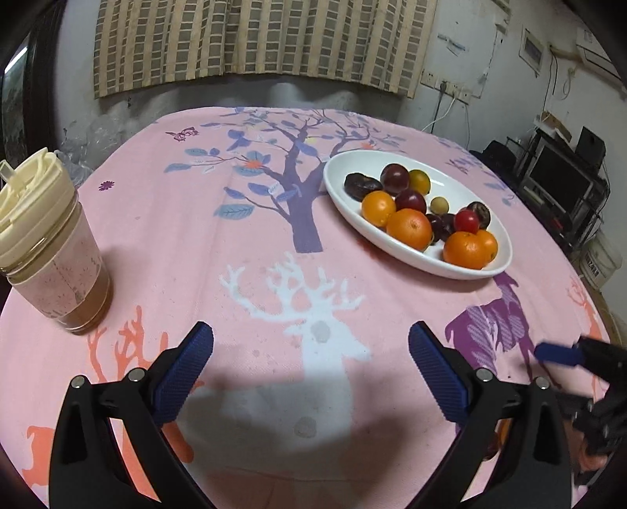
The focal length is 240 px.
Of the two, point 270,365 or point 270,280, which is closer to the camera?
point 270,365

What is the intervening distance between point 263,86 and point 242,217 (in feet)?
2.942

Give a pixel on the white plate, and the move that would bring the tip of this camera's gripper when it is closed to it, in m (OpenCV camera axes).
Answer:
(396, 245), offset (0.068, -0.045, 0.051)

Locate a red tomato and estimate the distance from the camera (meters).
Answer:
(466, 220), 0.205 meters

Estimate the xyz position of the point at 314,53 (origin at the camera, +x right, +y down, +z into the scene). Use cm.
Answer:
(1.4, -77.0, 66.4)

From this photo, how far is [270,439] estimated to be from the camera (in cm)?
10.5

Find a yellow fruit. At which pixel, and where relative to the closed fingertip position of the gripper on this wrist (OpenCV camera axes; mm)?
(419, 181), offset (150, -139, 163)

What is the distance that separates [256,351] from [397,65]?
1.086 m

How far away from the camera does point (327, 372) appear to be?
0.462 ft

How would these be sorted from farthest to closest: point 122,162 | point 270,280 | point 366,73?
point 366,73
point 122,162
point 270,280

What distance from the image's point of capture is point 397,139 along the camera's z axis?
518 millimetres

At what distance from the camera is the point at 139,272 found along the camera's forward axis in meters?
0.164

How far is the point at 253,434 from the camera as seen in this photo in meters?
0.106

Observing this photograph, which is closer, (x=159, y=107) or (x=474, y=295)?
(x=474, y=295)

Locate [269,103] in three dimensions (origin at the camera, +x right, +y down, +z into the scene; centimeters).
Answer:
(-17.3, -65.9, 87.0)

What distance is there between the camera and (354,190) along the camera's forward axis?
0.267 m

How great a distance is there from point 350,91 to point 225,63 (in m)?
0.541

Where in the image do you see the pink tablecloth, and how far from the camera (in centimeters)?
[274, 251], 20.5 centimeters

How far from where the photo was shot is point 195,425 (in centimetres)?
10.1

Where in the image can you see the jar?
[55, 259]

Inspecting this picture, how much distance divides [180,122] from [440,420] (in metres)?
0.616

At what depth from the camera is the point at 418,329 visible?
10.0 cm
